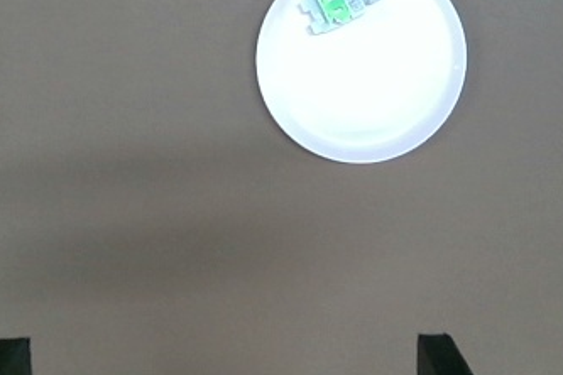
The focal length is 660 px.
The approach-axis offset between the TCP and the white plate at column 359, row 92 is 44 cm.
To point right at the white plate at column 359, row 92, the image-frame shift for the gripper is up.
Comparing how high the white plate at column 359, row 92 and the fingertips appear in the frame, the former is higher.
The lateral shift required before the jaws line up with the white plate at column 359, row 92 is 10 cm to the right.
